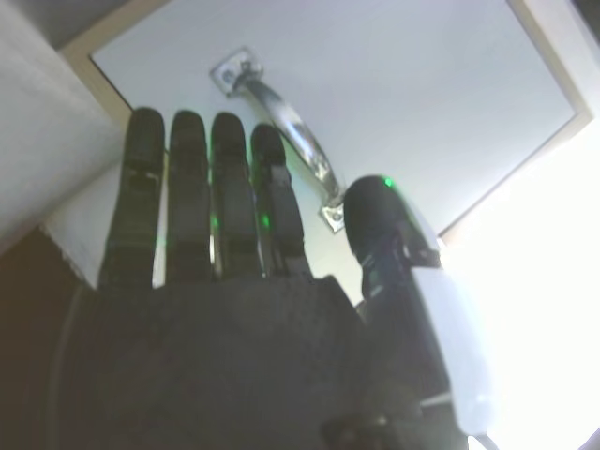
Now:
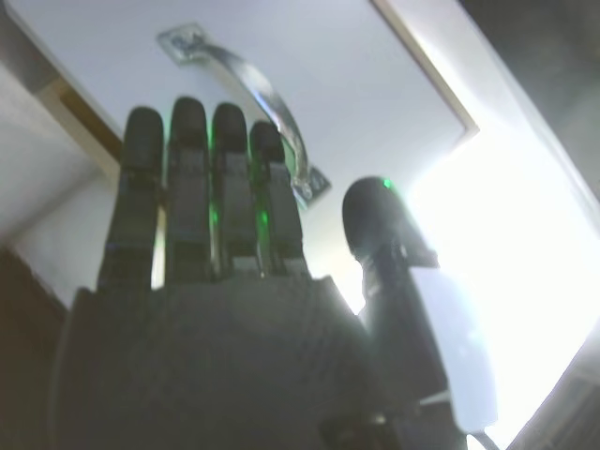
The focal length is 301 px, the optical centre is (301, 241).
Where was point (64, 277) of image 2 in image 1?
[93, 259]
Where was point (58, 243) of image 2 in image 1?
[89, 223]
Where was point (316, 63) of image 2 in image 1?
[399, 21]
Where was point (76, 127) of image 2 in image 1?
[107, 94]
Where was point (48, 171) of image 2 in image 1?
[78, 144]
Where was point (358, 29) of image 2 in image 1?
out of view
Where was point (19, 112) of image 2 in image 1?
[43, 75]
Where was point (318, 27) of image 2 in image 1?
out of view
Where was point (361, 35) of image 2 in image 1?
out of view
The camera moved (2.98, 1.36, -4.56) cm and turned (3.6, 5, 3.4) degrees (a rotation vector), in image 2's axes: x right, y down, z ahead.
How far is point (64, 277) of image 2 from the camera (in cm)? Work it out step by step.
Same point in image 1: (93, 259)
Lens distortion: too large to triangulate
Depth by eye: about 37.8 cm
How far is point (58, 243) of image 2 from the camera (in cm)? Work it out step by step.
Same point in image 1: (89, 223)
Lens distortion: too large to triangulate
Depth by eye: about 37.9 cm
